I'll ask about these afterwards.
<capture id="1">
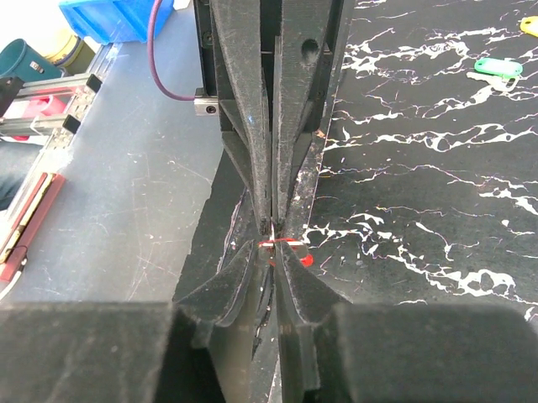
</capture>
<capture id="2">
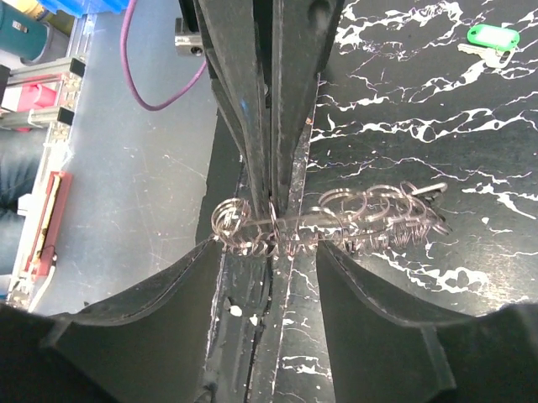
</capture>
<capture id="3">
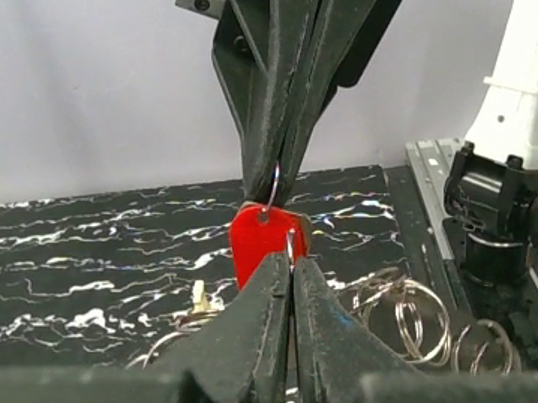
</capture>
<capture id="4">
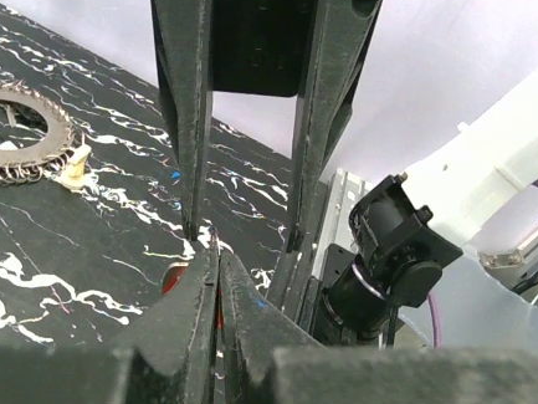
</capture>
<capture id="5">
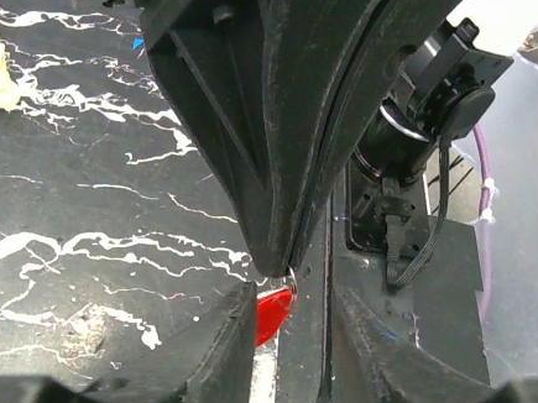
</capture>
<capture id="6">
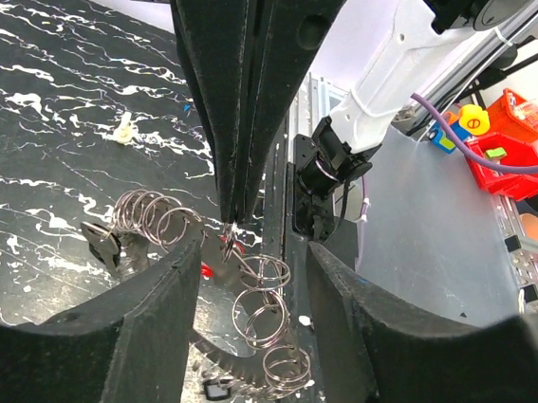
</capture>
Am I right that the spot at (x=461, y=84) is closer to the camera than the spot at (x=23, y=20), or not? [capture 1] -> Yep.
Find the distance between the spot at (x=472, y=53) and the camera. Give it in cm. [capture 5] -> Around 28.6 cm.
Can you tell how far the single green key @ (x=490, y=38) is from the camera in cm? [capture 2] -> Around 34.3 cm.
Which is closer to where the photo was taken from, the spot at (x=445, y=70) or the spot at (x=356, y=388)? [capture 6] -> The spot at (x=356, y=388).
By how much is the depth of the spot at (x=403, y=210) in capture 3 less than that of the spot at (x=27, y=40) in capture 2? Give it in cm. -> 94.0 cm.
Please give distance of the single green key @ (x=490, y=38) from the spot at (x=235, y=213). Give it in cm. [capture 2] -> Around 35.6 cm.
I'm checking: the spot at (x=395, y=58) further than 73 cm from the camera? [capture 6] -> Nope.
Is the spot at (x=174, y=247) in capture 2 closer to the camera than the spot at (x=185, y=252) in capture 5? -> Nope.
